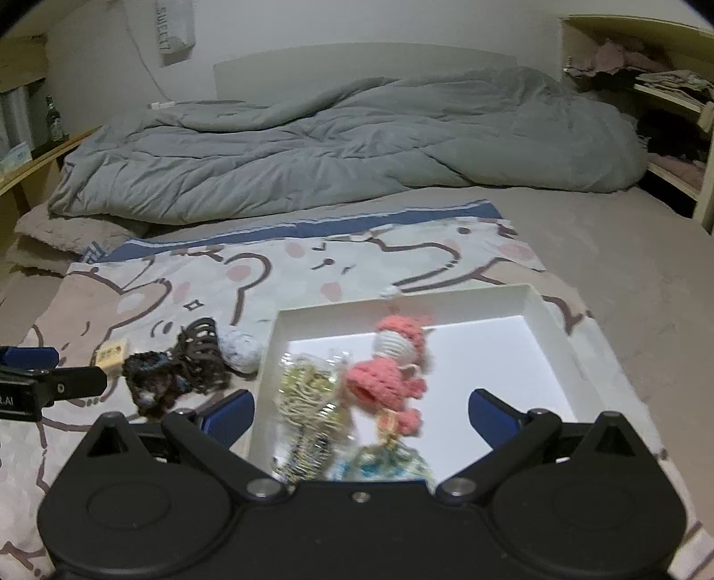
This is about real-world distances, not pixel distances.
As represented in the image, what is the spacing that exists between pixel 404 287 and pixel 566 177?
62.8 cm

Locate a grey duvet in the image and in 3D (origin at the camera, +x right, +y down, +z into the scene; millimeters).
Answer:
(358, 147), at (-16, -391, 729)

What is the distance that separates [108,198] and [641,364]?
109.0 centimetres

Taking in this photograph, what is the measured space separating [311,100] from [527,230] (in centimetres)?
77.0

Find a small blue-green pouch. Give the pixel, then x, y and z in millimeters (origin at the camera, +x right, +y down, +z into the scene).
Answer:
(383, 465), at (15, 127, 252)

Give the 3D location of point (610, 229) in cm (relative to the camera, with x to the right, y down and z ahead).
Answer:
(55.1, -18.1, 58.0)

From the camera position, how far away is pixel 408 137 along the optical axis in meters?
0.72

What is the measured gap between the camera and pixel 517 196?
0.70m

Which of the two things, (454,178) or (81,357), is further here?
(454,178)

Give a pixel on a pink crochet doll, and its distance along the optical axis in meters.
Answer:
[392,362], 0.315 meters

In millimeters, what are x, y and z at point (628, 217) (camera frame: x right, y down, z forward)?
(664, -234, 616)

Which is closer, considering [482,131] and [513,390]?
[513,390]

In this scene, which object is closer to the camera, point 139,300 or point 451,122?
point 139,300

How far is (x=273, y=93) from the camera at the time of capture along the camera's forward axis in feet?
3.25

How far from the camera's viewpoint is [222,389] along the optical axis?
0.35m

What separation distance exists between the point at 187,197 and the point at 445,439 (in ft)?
2.44

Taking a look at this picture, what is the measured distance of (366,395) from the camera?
1.015 feet

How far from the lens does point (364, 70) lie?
96.7cm

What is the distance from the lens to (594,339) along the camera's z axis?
1.090 feet

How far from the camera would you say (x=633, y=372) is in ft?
1.07
